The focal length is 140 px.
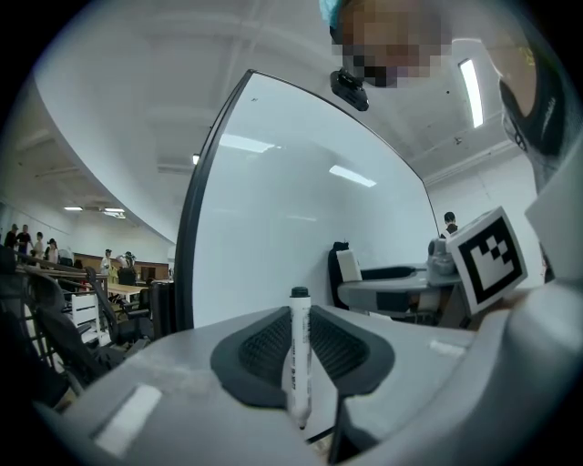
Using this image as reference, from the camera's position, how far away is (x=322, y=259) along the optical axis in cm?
19.0

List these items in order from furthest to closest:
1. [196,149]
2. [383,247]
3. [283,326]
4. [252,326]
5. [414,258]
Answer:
[196,149] → [414,258] → [383,247] → [283,326] → [252,326]

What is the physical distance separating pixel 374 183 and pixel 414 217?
275 millimetres

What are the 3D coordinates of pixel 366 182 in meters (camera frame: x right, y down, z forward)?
(0.181, -0.128, 0.302)

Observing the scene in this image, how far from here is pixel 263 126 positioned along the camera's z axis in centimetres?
20.7

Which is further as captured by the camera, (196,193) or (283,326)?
(196,193)

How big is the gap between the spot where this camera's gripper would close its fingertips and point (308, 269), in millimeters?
69

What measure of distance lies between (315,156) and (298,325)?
270 mm

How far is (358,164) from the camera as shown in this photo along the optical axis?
1.016 feet

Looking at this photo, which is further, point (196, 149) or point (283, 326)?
point (196, 149)

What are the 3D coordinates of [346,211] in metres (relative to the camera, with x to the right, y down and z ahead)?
(0.098, -0.042, 0.239)

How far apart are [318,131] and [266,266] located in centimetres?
31.6

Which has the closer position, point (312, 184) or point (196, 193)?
point (196, 193)

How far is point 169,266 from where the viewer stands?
3.191 metres

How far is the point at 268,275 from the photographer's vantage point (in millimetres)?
153

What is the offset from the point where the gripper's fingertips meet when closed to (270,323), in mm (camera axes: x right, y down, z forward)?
(-22, 1, -35)

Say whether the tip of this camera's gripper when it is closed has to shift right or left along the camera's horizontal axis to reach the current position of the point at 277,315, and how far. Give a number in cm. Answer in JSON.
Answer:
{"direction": "left", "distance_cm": 1.9}

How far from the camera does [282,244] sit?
0.170 m

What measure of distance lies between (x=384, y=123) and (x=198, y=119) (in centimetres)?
321.0

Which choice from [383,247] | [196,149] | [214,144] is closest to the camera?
[214,144]

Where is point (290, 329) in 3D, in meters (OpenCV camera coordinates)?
(-0.002, 0.077, 0.098)

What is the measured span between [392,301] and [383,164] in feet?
1.589

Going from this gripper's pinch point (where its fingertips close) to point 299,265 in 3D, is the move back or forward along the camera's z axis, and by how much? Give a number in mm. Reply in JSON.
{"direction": "forward", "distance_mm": 64}

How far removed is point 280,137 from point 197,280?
0.252 m

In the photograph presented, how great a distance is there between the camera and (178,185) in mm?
2649

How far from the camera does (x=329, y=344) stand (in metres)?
0.075

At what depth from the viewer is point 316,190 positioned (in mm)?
219
